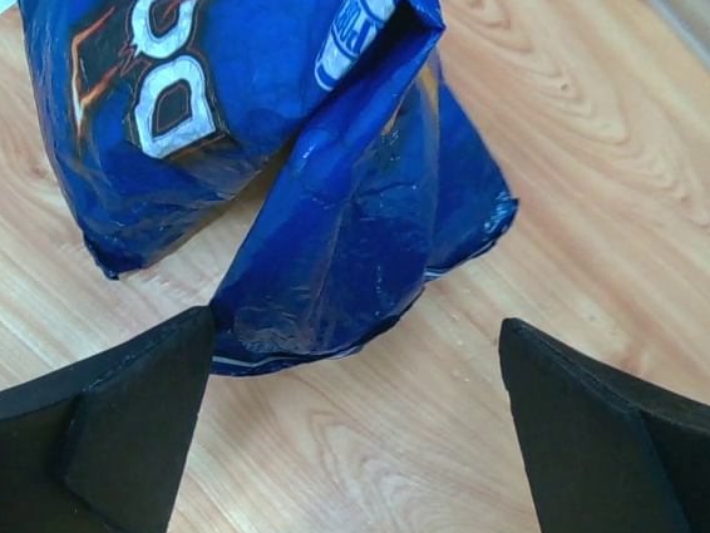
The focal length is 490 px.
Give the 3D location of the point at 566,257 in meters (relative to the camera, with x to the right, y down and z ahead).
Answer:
(0.104, -0.004, 0.240)

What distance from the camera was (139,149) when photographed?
14.2 centimetres

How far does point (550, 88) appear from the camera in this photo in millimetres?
247

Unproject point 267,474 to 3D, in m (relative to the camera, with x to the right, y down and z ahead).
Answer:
(-0.038, 0.090, 0.211)

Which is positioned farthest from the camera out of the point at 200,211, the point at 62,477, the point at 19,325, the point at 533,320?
the point at 533,320

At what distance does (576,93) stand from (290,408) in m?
0.210

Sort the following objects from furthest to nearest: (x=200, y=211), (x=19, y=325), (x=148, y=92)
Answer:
(x=19, y=325) > (x=200, y=211) > (x=148, y=92)

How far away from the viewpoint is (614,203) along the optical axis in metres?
0.246

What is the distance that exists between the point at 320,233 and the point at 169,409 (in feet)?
0.182

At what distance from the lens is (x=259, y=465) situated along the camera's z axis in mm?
211

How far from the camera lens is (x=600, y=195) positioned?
0.245m

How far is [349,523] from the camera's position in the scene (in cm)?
21.4

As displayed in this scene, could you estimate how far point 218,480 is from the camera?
0.684 ft

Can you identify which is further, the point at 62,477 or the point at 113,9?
the point at 113,9

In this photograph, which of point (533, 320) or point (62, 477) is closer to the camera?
point (62, 477)

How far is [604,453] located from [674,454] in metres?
0.020

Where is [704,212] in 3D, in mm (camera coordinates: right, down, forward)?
(183, -28, 253)

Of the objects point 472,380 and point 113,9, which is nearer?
point 113,9

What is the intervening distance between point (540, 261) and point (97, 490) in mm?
208

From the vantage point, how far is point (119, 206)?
16.6 cm

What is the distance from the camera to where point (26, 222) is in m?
0.208

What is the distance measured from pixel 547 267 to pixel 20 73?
25.7 cm

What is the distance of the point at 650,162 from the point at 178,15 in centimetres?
23.4
